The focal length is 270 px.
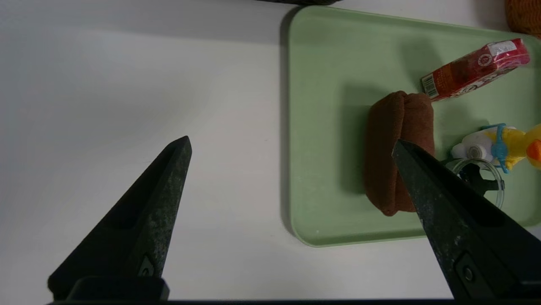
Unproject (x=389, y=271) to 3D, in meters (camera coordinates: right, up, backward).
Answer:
(0.147, -0.143, -0.332)

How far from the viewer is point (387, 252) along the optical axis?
0.332m

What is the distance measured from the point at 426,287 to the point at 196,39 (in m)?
0.406

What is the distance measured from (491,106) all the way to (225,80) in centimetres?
36.5

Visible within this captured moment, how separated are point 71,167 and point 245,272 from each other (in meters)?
0.200

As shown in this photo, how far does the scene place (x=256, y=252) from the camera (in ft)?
0.965

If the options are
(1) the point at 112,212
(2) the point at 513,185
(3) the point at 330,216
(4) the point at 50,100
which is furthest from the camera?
(2) the point at 513,185

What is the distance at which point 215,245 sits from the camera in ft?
0.933

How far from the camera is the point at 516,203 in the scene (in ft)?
1.249

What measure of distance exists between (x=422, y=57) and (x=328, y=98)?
14.6 cm

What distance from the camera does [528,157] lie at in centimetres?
28.3

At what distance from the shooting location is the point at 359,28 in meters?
0.331

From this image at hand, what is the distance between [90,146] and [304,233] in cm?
23.7

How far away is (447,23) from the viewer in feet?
1.191

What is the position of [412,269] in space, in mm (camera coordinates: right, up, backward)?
(179, -144, -339)

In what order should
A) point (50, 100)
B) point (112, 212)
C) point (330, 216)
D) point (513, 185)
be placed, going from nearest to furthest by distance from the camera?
1. point (112, 212)
2. point (50, 100)
3. point (330, 216)
4. point (513, 185)

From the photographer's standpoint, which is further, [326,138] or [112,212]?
[326,138]

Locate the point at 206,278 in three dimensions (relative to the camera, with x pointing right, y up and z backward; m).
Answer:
(-0.066, -0.128, -0.281)

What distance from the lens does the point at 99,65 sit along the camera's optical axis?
263 mm

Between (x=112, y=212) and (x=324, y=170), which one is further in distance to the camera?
(x=324, y=170)

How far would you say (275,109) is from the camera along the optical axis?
0.304 m

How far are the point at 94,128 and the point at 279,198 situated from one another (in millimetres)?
199

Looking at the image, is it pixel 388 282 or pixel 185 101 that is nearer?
pixel 185 101
